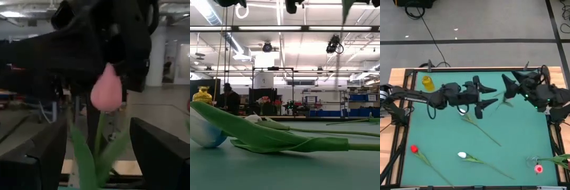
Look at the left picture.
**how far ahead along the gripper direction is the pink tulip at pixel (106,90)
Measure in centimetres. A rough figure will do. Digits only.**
4

